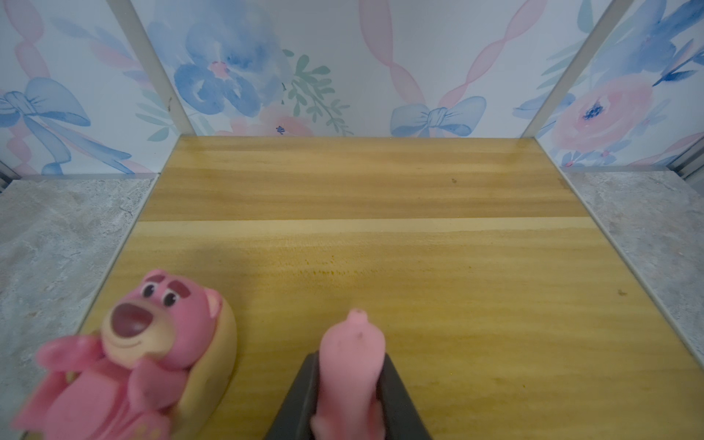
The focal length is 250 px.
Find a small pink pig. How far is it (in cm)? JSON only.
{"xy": [352, 343], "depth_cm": 8.1}
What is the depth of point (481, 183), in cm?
17.5
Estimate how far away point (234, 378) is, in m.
0.106
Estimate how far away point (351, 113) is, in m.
0.363
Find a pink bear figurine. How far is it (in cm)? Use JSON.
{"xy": [152, 343], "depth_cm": 8.0}
